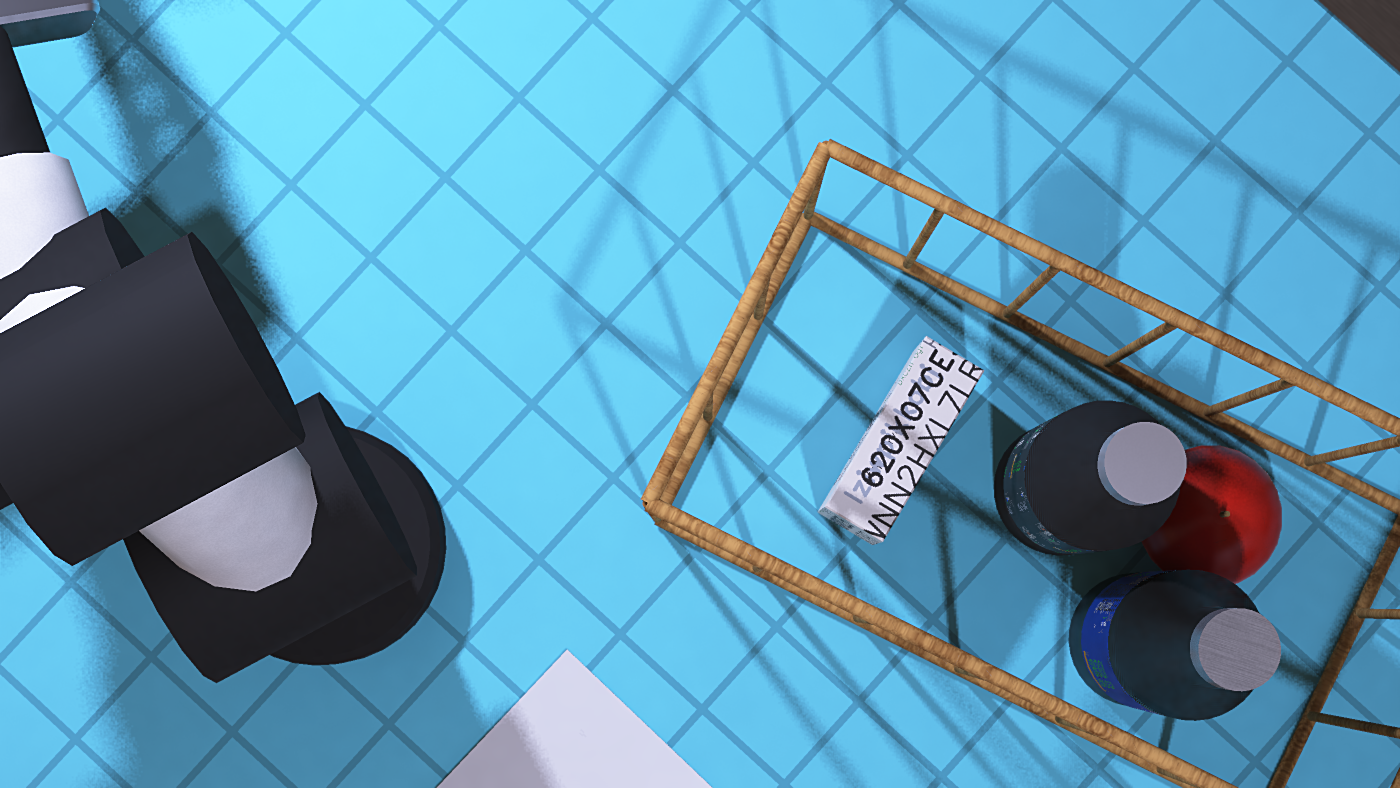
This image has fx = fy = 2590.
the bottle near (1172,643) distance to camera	99.0 centimetres
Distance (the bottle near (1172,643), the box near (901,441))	16.8 centimetres
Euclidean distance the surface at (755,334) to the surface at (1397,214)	29.9 centimetres
